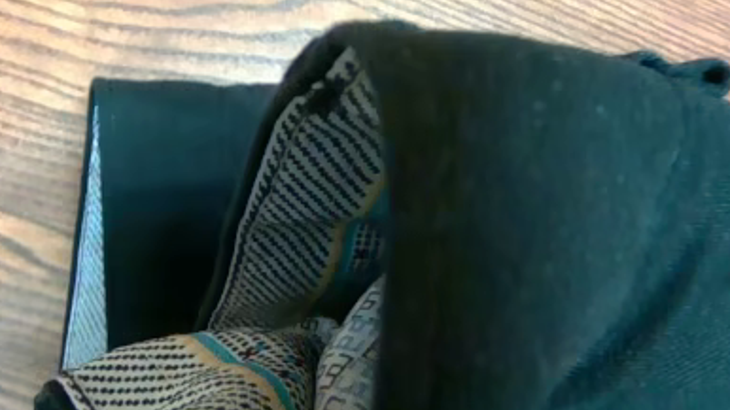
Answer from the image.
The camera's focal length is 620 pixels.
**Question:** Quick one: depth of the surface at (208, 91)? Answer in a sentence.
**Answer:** The surface at (208, 91) has a depth from the camera of 22.2 centimeters.

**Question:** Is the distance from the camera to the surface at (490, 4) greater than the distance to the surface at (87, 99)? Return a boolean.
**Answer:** True

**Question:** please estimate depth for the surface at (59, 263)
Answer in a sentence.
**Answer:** Relative to the camera, the surface at (59, 263) sits at a depth of 20.5 centimeters.

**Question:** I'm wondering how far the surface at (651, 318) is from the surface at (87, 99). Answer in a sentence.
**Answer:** The distance of the surface at (87, 99) from the surface at (651, 318) is about 22.8 centimeters.

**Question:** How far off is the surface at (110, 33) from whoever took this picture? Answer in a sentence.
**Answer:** From where the picture was taken, the surface at (110, 33) is about 21.8 centimeters away.

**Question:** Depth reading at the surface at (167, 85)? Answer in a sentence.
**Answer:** In camera coordinates, the surface at (167, 85) has a depth of 21.8 centimeters.

